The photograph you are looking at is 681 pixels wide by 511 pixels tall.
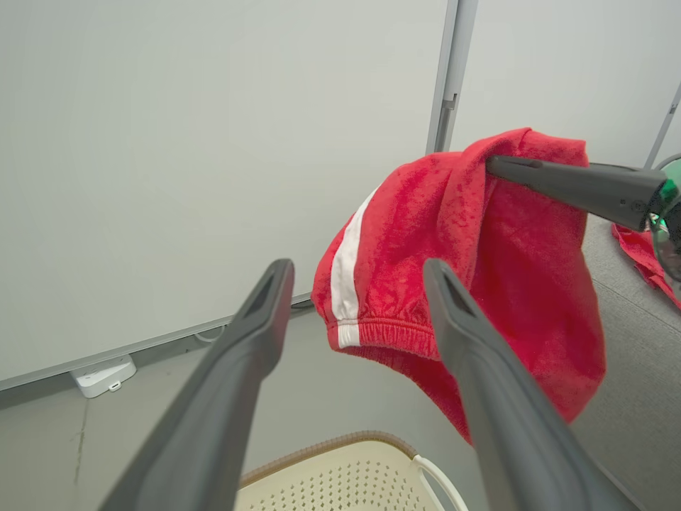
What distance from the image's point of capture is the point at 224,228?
63.6cm

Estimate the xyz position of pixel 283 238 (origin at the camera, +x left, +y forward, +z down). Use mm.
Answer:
(113, 699, -35)

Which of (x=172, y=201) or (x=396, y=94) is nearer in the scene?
(x=172, y=201)

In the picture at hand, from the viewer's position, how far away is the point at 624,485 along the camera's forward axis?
0.389 m

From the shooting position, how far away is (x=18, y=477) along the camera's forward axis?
53.5 cm

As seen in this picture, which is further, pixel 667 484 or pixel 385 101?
pixel 385 101

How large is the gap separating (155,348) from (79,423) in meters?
0.184

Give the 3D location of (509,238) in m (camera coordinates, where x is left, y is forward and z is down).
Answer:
(-0.094, 0.186, -0.010)

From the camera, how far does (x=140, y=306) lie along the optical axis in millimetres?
636

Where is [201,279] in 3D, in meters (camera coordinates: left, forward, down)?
(0.257, 0.664, 0.043)

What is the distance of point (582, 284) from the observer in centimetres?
17.0

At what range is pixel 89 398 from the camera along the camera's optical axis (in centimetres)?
65.7

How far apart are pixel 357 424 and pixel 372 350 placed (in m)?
0.460

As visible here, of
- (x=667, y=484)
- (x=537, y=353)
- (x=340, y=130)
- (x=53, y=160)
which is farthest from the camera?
(x=340, y=130)

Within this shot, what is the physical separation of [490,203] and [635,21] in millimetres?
1130

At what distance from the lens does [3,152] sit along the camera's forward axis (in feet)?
1.482

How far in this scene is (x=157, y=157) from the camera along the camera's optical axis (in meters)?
0.533

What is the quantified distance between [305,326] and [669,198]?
29.88 inches

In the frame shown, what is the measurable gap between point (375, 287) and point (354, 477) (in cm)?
36.8

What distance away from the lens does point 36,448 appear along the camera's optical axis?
1.888ft

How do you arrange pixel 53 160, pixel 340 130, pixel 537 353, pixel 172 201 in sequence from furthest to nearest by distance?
1. pixel 340 130
2. pixel 172 201
3. pixel 53 160
4. pixel 537 353

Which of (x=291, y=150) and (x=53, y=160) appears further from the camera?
(x=291, y=150)

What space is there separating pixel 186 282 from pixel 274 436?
0.313 metres
